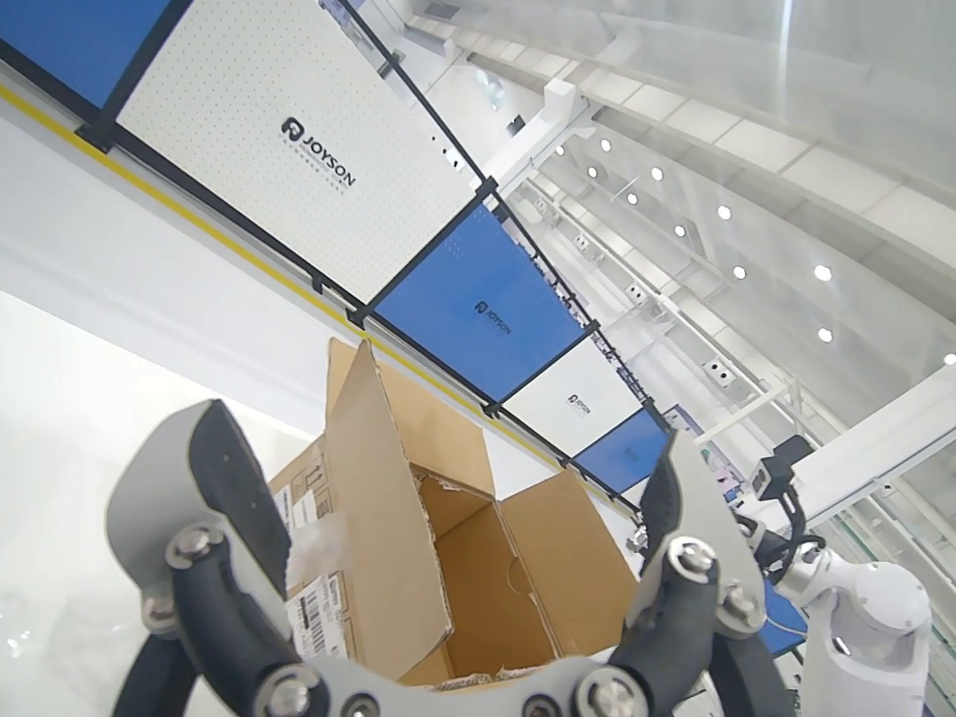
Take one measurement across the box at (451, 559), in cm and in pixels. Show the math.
Real span ≈ 40.6 cm
Opposite edges: (296, 460), (595, 651)
Apparent span = sqrt((595 - 296)^2 + (651 - 460)^2) = 355 px
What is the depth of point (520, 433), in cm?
417.0
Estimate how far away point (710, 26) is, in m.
5.290
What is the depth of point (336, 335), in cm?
248.3
